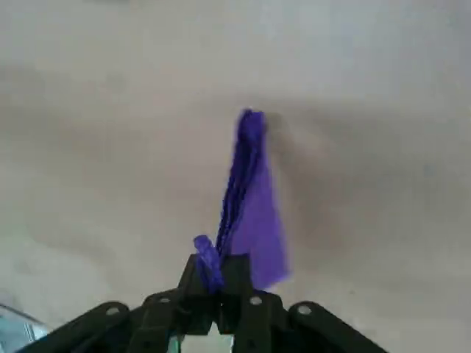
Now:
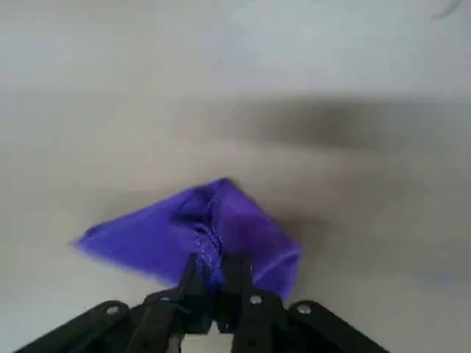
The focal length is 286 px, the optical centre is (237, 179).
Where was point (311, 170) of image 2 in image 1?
[375, 102]
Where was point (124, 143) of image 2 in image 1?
[264, 82]
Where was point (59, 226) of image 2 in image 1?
[202, 136]
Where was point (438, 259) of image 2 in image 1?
[435, 154]
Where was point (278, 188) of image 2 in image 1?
[355, 112]
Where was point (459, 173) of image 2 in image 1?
[452, 106]
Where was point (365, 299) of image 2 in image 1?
[393, 179]
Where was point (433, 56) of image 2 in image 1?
[448, 44]
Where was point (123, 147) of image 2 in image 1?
[263, 84]
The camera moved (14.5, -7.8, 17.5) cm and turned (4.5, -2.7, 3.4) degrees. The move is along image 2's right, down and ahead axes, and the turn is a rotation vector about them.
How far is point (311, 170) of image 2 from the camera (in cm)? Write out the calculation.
In image 1: (375, 102)
Lens distortion: small
With the camera's turn undone = (375, 102) rotated by (-4.5, 2.7, -3.4) degrees = (385, 116)
Disparity in x = 385 - 311 = 74 px
Pixels from centre = 385 - 237 = 148 px
Depth = (focal length * move right - pixels from centre * move ahead) / disparity = (286 * 14.5 - 148 * 17.5) / 74 = (4147 - 2590) / 74 = 1557 / 74 = 21.0 cm
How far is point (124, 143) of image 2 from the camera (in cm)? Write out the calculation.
In image 1: (264, 82)
Lens distortion: small
With the camera's turn undone = (264, 82) rotated by (-4.5, 2.7, -3.4) degrees = (272, 104)
Disparity in x = 272 - 124 = 148 px
Pixels from centre = 272 - 237 = 35 px
Depth = (focal length * move right - pixels from centre * move ahead) / disparity = (286 * 14.5 - 35 * 17.5) / 148 = (4147 - 612.5) / 148 = 3534.5 / 148 = 23.9 cm
